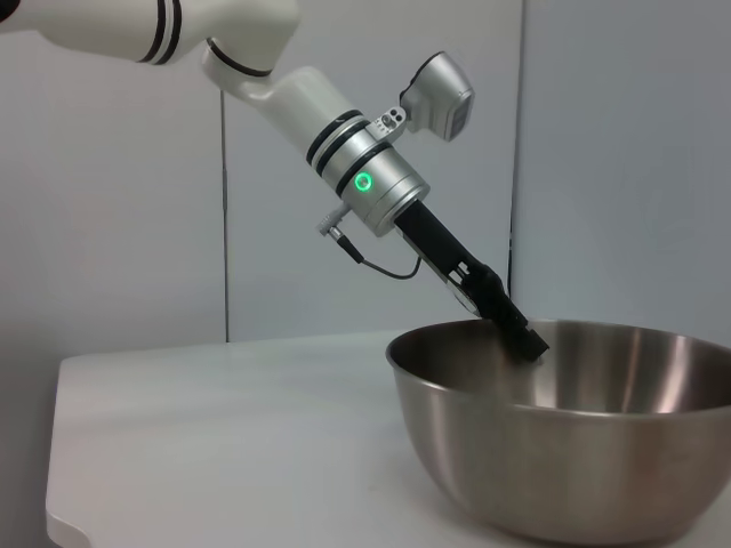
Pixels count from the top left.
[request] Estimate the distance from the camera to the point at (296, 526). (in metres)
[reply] 0.403m
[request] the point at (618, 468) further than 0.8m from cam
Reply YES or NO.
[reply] NO
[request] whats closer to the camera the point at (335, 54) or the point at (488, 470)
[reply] the point at (488, 470)
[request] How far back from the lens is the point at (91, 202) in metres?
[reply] 0.762m
